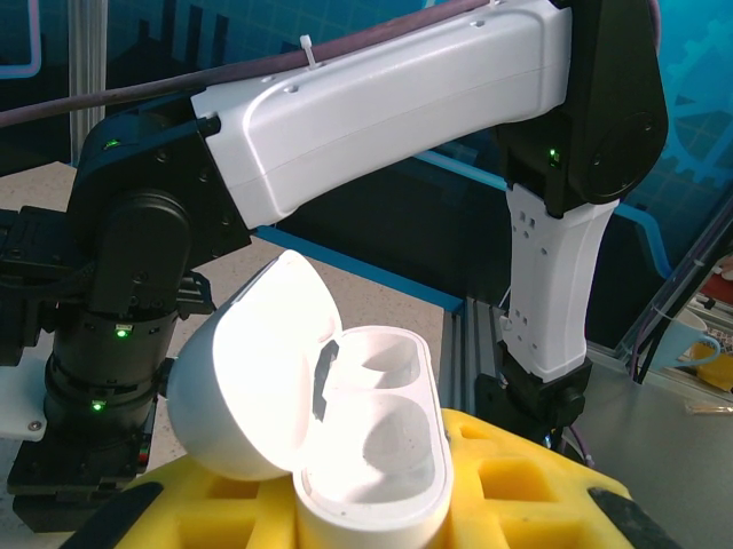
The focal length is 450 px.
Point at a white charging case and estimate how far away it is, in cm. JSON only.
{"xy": [278, 394], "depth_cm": 6.4}
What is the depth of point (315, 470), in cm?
6.1
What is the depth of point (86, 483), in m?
0.242
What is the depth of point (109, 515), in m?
0.057
